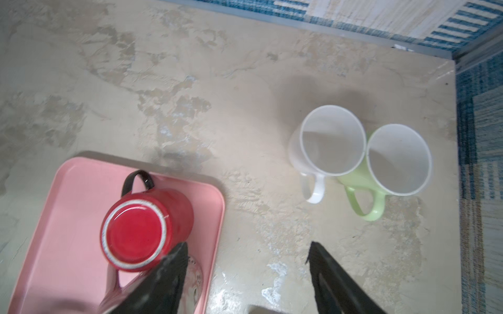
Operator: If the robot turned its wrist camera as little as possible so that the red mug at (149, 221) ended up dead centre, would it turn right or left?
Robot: left
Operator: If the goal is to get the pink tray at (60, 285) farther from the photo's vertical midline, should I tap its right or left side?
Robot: right
